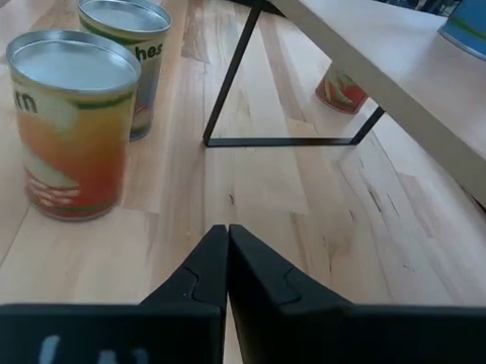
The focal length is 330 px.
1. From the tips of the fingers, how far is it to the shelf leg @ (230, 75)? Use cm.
It measures 18.5 cm.
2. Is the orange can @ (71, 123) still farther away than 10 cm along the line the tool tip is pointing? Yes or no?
no
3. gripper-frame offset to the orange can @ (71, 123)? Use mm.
The gripper should go 75 mm left, 27 mm up and 71 mm forward.
